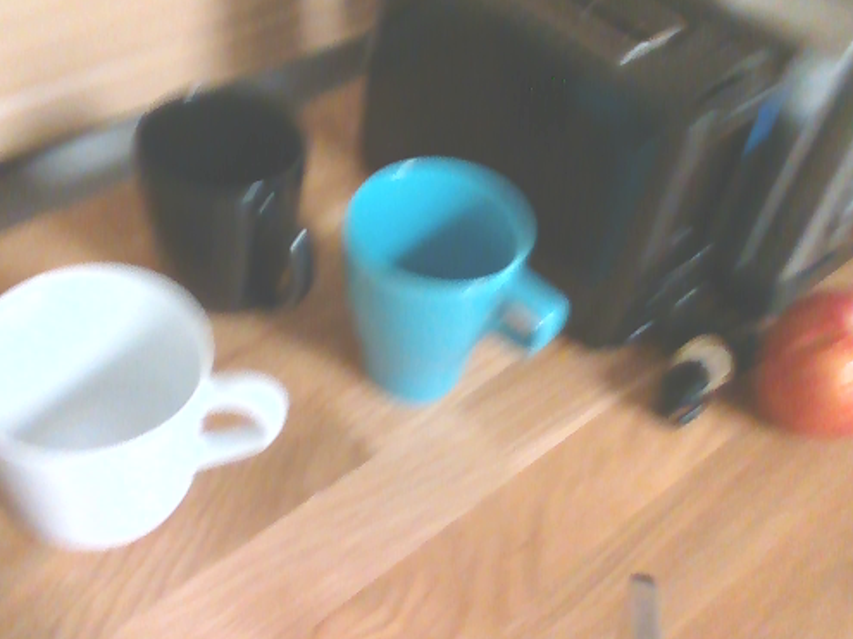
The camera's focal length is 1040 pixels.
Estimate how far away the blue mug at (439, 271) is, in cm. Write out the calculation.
Real size ≈ 9.0 cm
Opposite edges: (351, 306), (534, 235)
Size in pixels = sqrt((534 - 351)^2 + (306 - 235)^2) = 196 px
Distance = focal length * real size / size in pixels = 1040 * 9.0 / 196 = 47.8 cm
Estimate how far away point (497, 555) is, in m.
0.472
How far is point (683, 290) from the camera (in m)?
0.543
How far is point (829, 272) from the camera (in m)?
0.605
